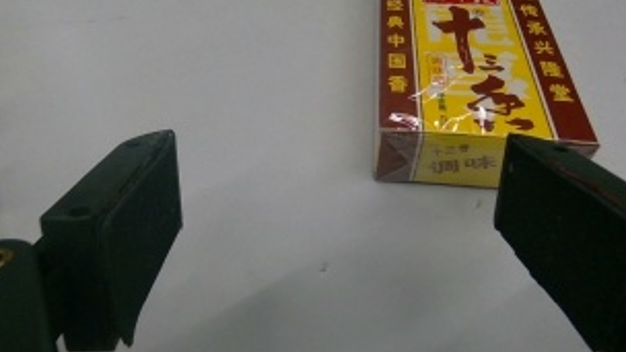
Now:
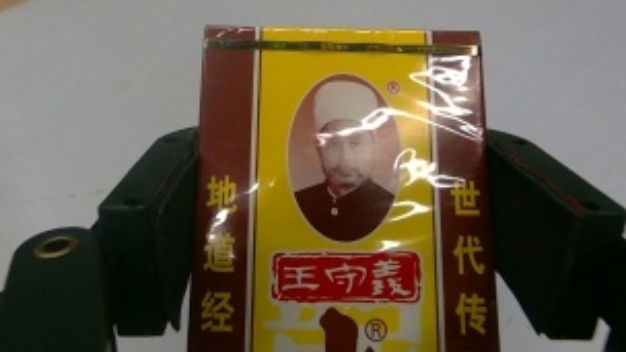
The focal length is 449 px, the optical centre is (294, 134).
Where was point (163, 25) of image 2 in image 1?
out of view
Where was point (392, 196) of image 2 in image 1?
moved
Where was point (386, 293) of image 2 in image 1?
moved
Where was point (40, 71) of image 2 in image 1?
out of view
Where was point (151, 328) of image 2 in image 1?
on the gripper
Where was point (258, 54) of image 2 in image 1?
moved
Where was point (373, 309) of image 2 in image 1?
moved
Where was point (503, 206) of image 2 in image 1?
on the gripper
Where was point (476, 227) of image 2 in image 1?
moved
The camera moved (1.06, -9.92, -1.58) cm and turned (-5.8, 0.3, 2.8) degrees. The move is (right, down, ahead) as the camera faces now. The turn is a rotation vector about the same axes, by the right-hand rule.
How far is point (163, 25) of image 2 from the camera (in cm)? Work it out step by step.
In image 1: out of view, so can't triangulate
Estimated depth ≈ 28.8 cm
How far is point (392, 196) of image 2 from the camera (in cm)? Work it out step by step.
In image 1: it moved, so can't triangulate
Estimated depth ≈ 8.6 cm
